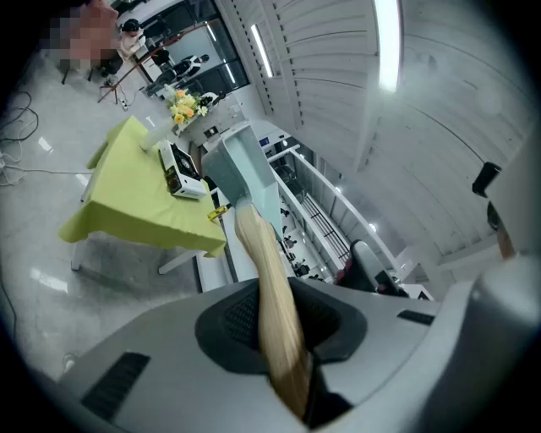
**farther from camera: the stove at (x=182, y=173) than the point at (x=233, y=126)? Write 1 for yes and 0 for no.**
0

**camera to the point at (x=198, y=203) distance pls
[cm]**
75.5

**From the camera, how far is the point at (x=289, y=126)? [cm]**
313.5

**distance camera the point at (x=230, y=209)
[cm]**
178.3

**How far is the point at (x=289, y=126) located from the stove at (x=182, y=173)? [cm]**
358.4

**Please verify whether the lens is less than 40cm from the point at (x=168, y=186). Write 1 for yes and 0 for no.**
0

